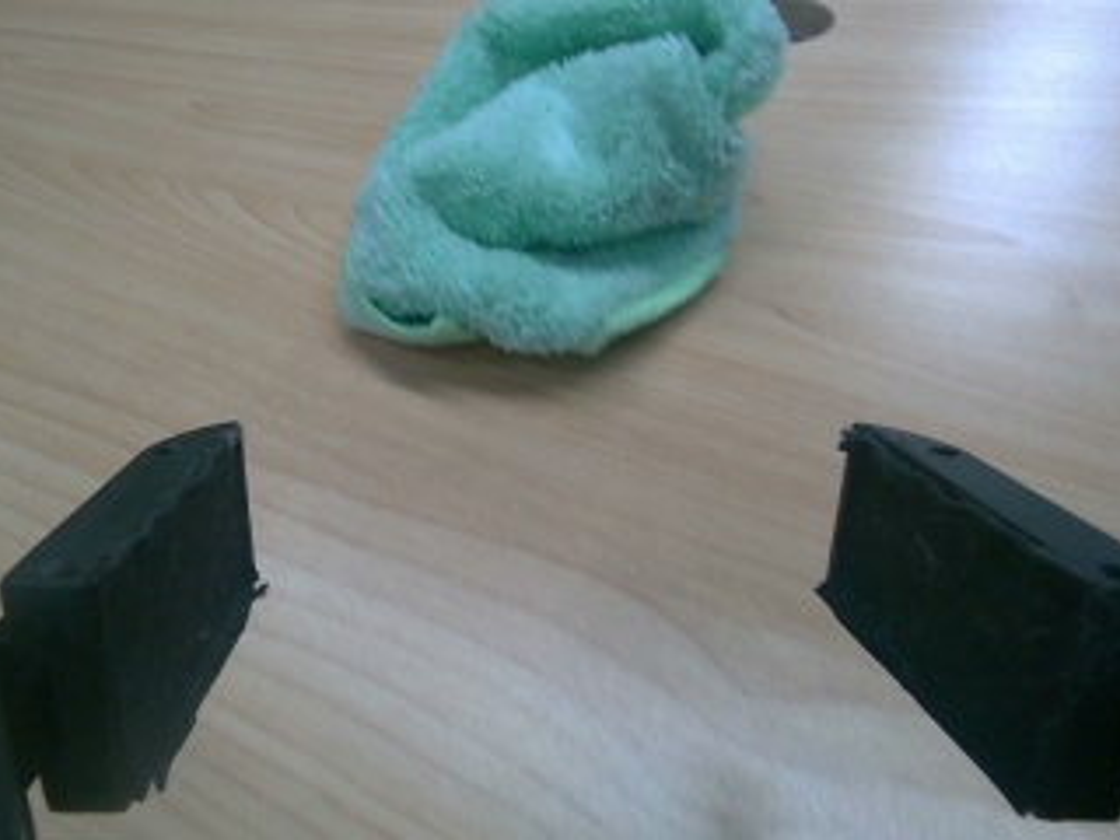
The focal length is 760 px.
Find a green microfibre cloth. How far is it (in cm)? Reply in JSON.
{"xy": [544, 218], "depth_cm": 20.3}
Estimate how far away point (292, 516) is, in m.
0.191
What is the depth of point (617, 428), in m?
0.195
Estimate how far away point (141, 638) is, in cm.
7.0
